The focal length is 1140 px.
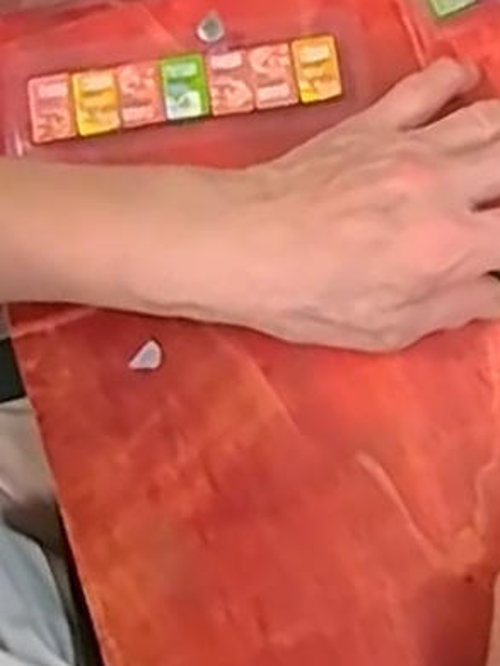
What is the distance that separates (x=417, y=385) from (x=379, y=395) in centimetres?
1.5

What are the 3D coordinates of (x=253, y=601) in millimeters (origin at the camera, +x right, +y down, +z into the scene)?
(2, 96, 424)

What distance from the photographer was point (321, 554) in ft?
1.393

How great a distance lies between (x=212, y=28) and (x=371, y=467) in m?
0.182

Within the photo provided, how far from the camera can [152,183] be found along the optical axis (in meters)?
0.391

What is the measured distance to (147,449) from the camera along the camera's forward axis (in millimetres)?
433

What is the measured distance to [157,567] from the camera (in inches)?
16.83

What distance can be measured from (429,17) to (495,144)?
7.5 cm

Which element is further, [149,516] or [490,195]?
[149,516]

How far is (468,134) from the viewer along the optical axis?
39.9cm

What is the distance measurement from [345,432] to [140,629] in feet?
0.330

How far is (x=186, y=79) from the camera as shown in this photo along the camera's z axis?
0.442 m

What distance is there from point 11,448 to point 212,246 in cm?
21.1

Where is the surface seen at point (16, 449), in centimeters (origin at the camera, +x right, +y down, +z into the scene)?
(-10.7, 5.3, 54.9)

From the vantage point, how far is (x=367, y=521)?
1.392ft

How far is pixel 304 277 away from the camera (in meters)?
0.380

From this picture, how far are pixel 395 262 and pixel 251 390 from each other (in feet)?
0.286

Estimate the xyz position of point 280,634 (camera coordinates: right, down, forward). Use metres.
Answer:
(0.012, 0.107, 0.422)

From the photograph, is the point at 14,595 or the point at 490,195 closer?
the point at 490,195

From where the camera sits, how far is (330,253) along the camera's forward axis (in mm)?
378
